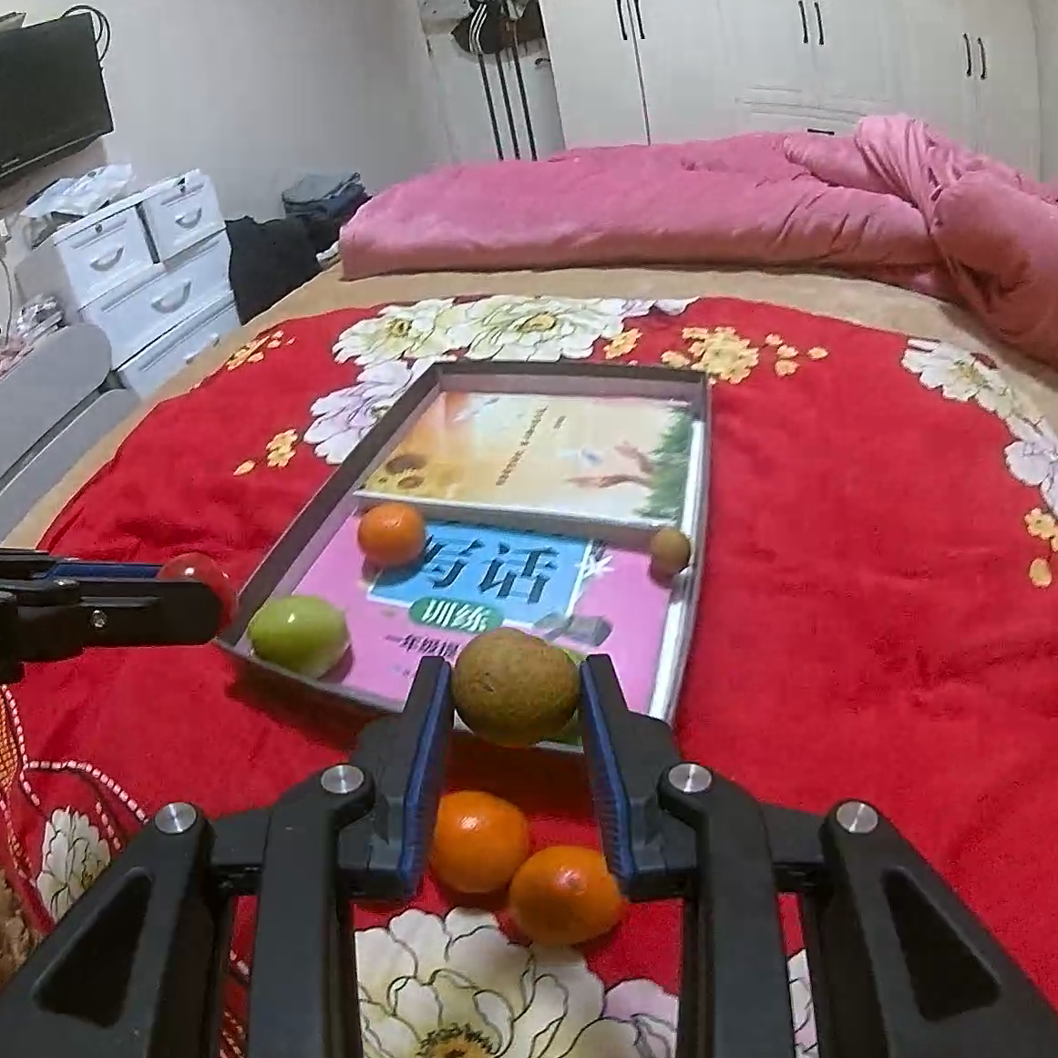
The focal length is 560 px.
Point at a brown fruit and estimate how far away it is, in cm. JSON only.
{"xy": [517, 686], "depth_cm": 10.9}
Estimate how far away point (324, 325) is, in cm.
61.8
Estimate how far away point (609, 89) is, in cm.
195.2
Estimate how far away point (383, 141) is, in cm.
246.5
